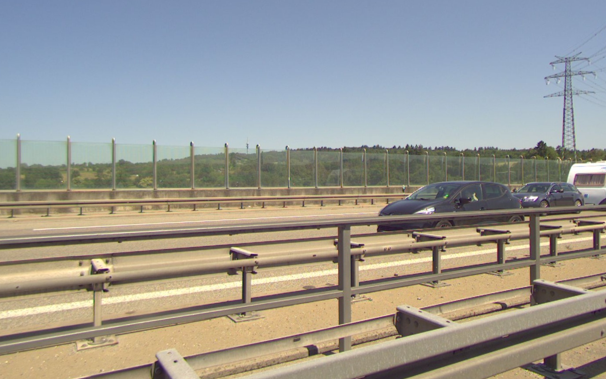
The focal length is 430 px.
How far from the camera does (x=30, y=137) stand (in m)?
19.6

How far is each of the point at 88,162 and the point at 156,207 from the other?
3825 millimetres

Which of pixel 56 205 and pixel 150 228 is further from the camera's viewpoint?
pixel 56 205

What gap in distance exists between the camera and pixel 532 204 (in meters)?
4.50

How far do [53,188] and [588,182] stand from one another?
27.7 meters

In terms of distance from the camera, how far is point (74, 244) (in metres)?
9.97

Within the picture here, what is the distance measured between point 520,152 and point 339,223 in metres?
31.1

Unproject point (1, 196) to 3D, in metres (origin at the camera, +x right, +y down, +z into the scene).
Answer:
(-13.33, 0.29, 18.98)

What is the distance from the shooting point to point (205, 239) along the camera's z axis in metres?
10.7

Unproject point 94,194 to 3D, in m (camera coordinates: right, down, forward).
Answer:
(-10.15, 0.23, 20.89)

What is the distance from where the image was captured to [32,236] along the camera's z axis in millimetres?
11605

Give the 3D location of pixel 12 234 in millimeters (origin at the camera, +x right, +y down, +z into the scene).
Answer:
(-8244, 1224, 12227)

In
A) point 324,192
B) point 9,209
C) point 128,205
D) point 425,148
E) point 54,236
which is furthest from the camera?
point 425,148

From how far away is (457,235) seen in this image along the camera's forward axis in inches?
226

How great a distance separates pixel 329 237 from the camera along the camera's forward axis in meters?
10.9

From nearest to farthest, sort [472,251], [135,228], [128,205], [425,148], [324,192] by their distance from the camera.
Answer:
1. [472,251]
2. [135,228]
3. [128,205]
4. [324,192]
5. [425,148]

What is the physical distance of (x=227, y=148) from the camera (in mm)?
24439

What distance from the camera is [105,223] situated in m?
15.7

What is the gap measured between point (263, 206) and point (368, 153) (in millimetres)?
9801

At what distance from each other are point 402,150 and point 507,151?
12.0 m

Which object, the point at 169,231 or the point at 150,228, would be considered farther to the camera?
the point at 150,228

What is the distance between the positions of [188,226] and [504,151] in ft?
107
